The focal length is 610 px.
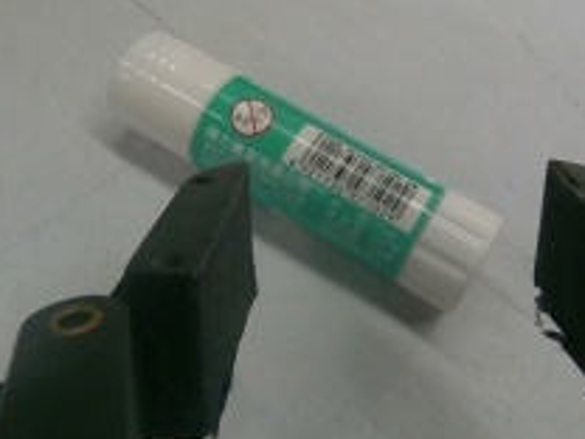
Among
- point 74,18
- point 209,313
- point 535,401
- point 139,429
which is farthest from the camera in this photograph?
point 74,18

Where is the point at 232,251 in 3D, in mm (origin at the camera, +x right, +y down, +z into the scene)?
(-8, 4, 88)

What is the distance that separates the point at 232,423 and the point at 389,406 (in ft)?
0.110

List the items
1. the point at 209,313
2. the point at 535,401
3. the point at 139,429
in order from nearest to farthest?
the point at 139,429
the point at 209,313
the point at 535,401

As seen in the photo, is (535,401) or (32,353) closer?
(32,353)

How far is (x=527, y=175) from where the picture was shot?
0.554 ft

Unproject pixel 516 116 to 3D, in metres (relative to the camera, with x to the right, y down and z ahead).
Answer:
(0.069, -0.031, 0.180)

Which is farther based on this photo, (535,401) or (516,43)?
(516,43)

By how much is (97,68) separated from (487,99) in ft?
0.383

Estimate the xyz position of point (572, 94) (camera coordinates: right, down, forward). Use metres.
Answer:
(0.090, -0.040, 0.187)

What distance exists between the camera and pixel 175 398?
0.077 meters

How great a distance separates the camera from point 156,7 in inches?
7.59

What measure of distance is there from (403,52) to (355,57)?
1.6cm

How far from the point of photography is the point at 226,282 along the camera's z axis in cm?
8.6

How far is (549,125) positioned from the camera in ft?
0.589

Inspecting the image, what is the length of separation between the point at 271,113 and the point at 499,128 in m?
0.077

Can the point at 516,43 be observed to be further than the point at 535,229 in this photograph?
Yes

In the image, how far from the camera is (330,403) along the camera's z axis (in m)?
0.134

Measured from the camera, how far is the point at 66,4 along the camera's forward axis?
7.50 inches

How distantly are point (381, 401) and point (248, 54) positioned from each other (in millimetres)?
108

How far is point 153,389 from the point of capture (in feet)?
0.251

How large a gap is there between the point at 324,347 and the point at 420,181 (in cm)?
4.3

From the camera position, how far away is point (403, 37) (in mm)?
195
